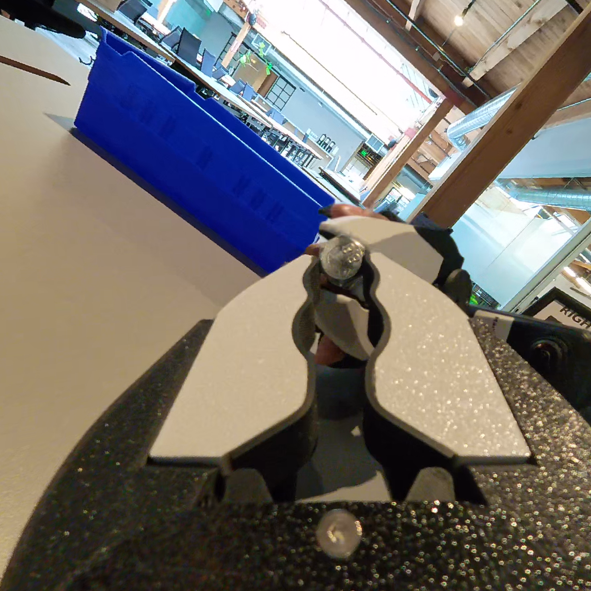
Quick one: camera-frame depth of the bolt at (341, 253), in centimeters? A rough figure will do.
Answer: 13
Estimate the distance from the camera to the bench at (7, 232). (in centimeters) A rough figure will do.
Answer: 23
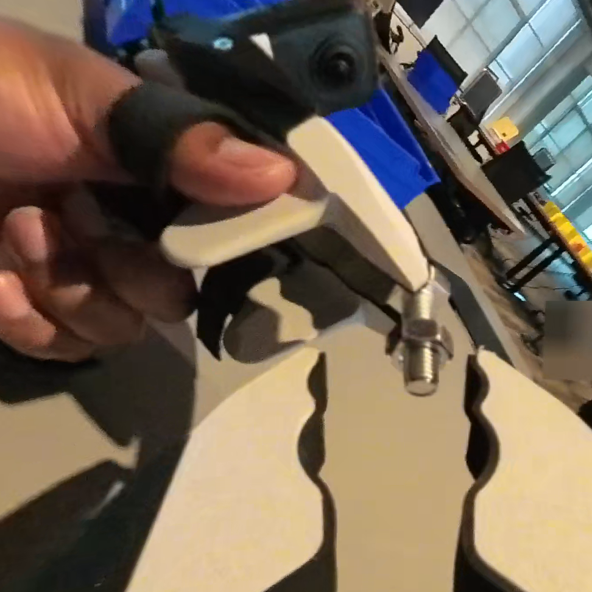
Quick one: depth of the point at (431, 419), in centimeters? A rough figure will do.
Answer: 39
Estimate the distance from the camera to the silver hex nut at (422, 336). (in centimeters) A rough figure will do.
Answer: 12
